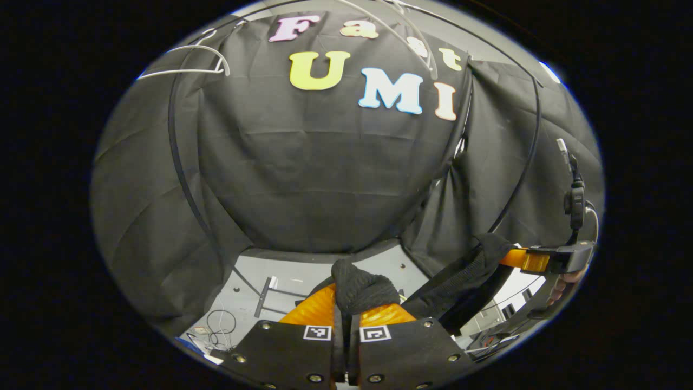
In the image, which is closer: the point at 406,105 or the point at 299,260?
the point at 406,105

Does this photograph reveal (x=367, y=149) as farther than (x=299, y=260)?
No

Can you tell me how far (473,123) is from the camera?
2.195 feet

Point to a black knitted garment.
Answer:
(360, 290)

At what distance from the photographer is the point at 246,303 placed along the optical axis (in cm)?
71.3

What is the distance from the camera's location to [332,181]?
89.0 centimetres

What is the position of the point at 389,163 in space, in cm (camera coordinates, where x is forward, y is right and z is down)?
(89.8, 22.9, -20.3)

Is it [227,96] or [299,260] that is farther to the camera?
[299,260]

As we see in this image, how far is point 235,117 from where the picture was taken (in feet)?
2.16

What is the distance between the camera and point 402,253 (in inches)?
46.10

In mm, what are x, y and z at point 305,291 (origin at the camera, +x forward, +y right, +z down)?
(870, -248, 640)

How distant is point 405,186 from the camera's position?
984 millimetres

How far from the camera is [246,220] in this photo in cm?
90.4

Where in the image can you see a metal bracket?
[263, 295]

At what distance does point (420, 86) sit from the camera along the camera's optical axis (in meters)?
0.71

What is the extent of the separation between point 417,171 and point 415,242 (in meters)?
0.57

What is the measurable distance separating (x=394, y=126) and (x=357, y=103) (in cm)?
24.0

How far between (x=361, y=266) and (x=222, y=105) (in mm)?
1390

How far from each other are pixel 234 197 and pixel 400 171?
37.87 inches
